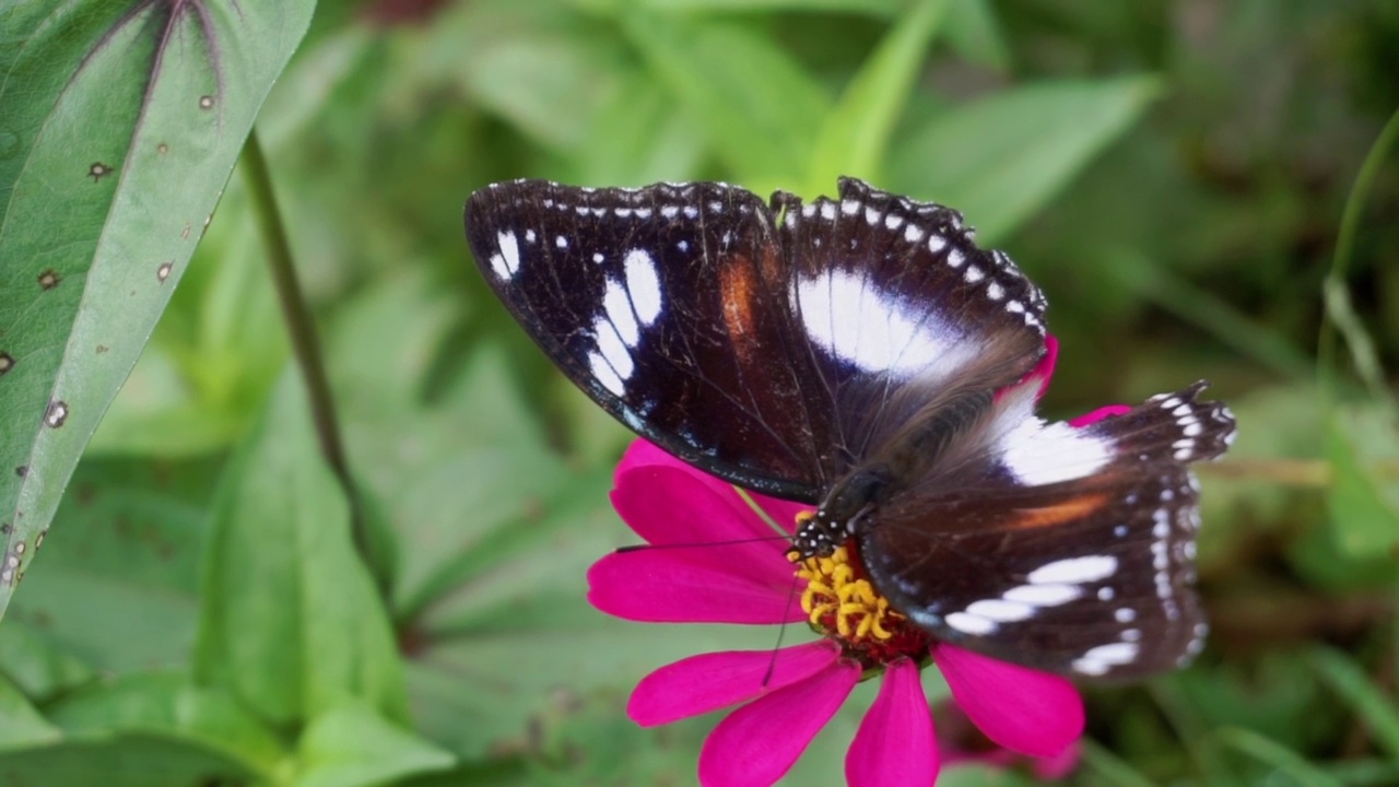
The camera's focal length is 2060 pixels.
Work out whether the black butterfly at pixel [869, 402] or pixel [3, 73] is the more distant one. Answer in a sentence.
When the black butterfly at pixel [869, 402] and pixel [3, 73] are compared by camera distance, the farther is the black butterfly at pixel [869, 402].
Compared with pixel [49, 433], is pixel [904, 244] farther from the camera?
Yes.
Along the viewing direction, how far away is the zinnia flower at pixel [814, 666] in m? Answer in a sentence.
From the lens, the zinnia flower at pixel [814, 666] is about 0.179 metres away.
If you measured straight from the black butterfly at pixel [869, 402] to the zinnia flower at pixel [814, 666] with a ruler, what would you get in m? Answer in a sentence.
The distance of the black butterfly at pixel [869, 402] from the zinnia flower at pixel [814, 666] is about 0.027 metres.
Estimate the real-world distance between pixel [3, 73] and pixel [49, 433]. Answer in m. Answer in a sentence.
The distance of pixel [3, 73] from pixel [49, 433] is about 0.031 metres.
